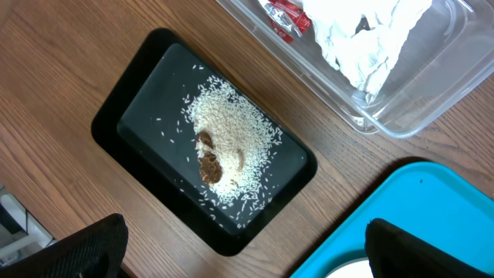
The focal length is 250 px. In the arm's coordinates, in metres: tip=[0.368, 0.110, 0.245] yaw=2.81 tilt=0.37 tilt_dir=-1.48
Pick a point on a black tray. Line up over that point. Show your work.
Black tray: at (134, 127)
Where the gripper would land: (276, 144)
Error right in the picture ≈ -0.212 m
Error up in the picture ≈ 0.020 m
Picture right, in the arm's axes = (cos(yaw), sin(yaw)) = (cos(2.81), sin(2.81)) = (-0.946, 0.326)
Picture up, in the arm's axes = (-sin(yaw), cos(yaw)) = (-0.326, -0.946)
Move = error right * picture right + error up * picture up = -0.212 * (-0.946, 0.326) + 0.020 * (-0.326, -0.946) = (0.194, -0.088) m
New position = tip + move = (0.368, 0.110) + (0.194, -0.088) = (0.562, 0.022) m
Length of the move = sqrt(0.194^2 + (-0.088)^2) = 0.213 m
Lined up before the move (within 0.02 m)? 0.213 >= 0.02, so no
